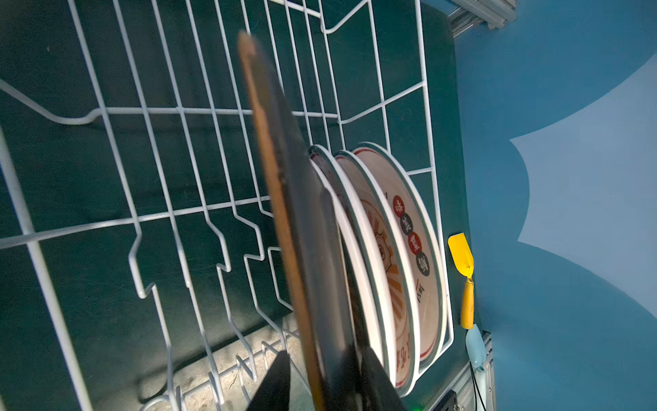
**Which one is closer to the lens, pixel column 583, row 224 or pixel column 383, row 319, in this image?**
pixel column 383, row 319

**How far away does pixel column 513, row 127 sit from the point where this was shot?**
0.484 m

**How far is the yellow spatula at column 462, row 263 away from pixel column 179, row 262?**
0.518 m

**What distance is the yellow spatula at column 462, row 263 from the camera at?**
0.495 m

**What's the depth of pixel column 179, row 262 in this frame?**
0.216 m

**Nearer to camera: pixel column 574, row 230, or pixel column 157, row 352?**
pixel column 157, row 352

